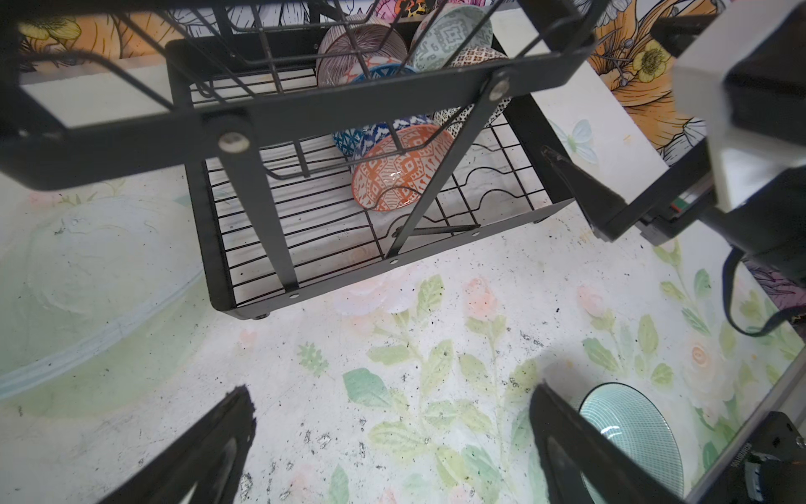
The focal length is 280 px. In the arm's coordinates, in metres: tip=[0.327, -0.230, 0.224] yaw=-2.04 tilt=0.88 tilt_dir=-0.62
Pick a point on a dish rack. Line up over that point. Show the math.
Dish rack: pixel (239, 144)
Spot straight below the gripper: (352, 383)
Gap right in the picture ~ -0.053 m
Gap up in the picture ~ 0.072 m
Picture right, in the arm's axes = (cos(yaw), sin(yaw)) = (cos(-2.04), sin(-2.04)) = (-0.452, -0.892)
Picture up, in the arm's axes = (-sin(yaw), cos(yaw)) = (0.892, -0.452)
Move = gap right * picture right + gap up * picture up = -0.053 * (-0.452, -0.892) + 0.072 * (0.892, -0.452) = (0.088, 0.015) m
New position = tip + move = (0.327, -0.230) + (0.088, 0.015) = (0.415, -0.215) m
Distance to move = sqrt(0.088**2 + 0.015**2) = 0.089 m
Already lined up (within 0.02 m)? 0.089 >= 0.02, so no
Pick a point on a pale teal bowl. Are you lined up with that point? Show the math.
Pale teal bowl: pixel (617, 408)
Spot straight below the gripper: (352, 383)
Gap right in the picture ~ 0.275 m
Gap up in the picture ~ -0.024 m
Picture right, in the arm's axes = (cos(yaw), sin(yaw)) = (cos(-2.04), sin(-2.04)) = (-0.452, -0.892)
Picture up, in the arm's axes = (-sin(yaw), cos(yaw)) = (0.892, -0.452)
Move = gap right * picture right + gap up * picture up = 0.275 * (-0.452, -0.892) + (-0.024) * (0.892, -0.452) = (-0.146, -0.234) m
New position = tip + move = (0.327, -0.230) + (-0.146, -0.234) = (0.181, -0.464) m
Distance to move = sqrt((-0.146)**2 + (-0.234)**2) = 0.276 m
Lined up (within 0.02 m)? 0.276 >= 0.02, so no
